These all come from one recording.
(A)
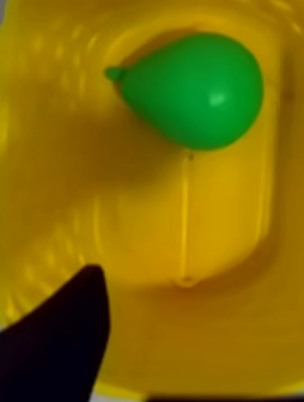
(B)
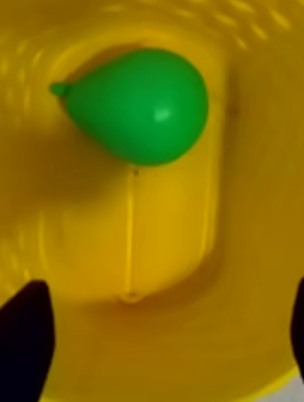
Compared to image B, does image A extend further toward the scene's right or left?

Left.

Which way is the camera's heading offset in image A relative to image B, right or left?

Left.

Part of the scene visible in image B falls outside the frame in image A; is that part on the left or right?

Right.

